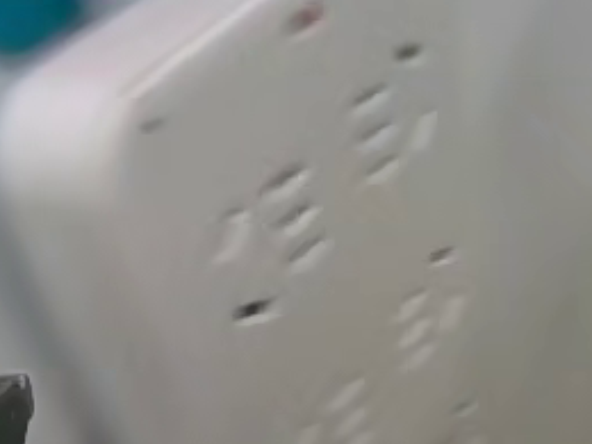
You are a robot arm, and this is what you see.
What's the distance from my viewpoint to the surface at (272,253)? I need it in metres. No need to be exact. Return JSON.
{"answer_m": 0.12}
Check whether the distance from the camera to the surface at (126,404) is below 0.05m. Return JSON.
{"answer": false}
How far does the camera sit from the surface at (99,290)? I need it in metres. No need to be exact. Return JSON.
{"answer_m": 0.10}
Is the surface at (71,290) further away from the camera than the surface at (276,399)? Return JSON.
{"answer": false}
